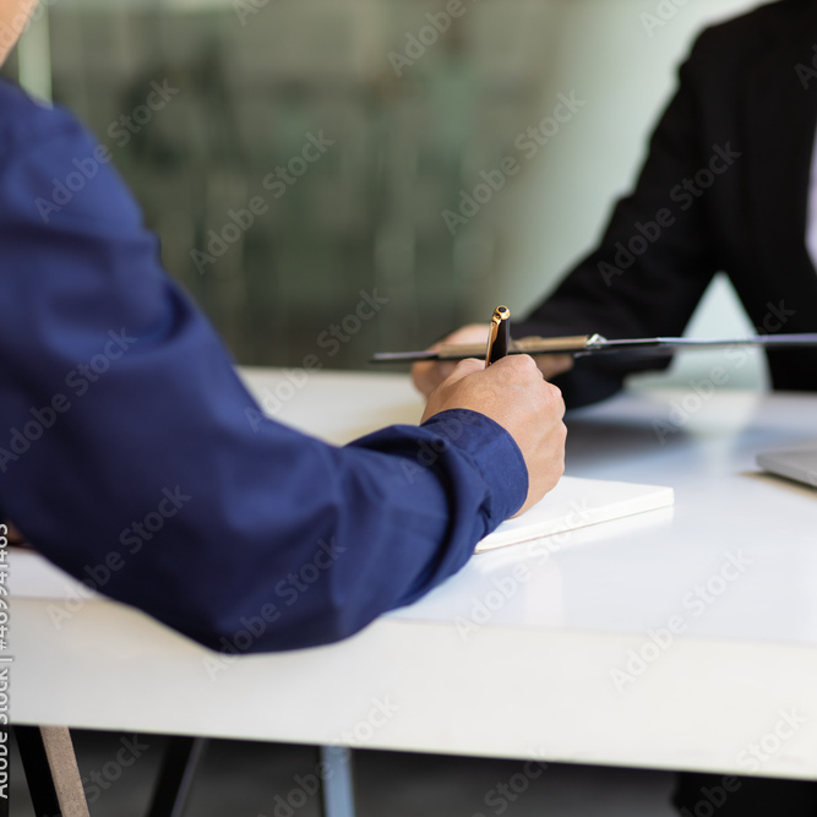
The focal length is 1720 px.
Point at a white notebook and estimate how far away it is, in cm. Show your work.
Location: (577, 508)
Opposite edges: (479, 543), (673, 489)
Size in pixels = sqrt((673 - 479)^2 + (543 - 489)^2) = 201 px
Real size: about 11.6 cm
Depth = focal length * real size / size in pixels = 1720 * 11.6 / 201 = 99.3 cm
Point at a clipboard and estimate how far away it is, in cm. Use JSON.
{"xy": [603, 348], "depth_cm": 105.2}
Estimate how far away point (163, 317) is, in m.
0.793
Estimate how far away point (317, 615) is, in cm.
81.9
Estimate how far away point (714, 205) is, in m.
1.548
